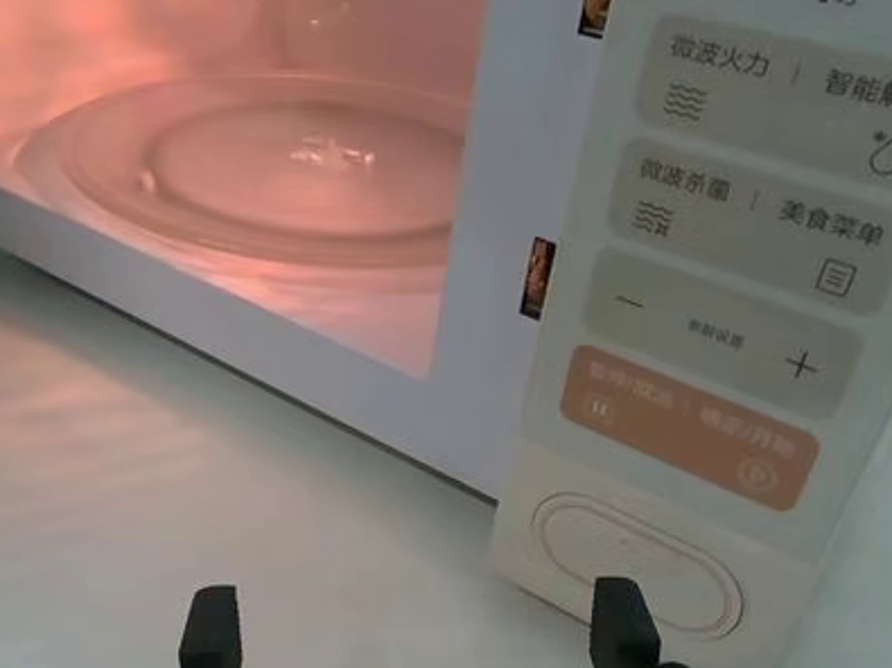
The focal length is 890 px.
How long is the button near x=748, y=344, measured along its longest visible side (centimetres)? Round it.

6 cm

Camera-to-button near x=748, y=344 range (centimetres)? Round it.

19 cm

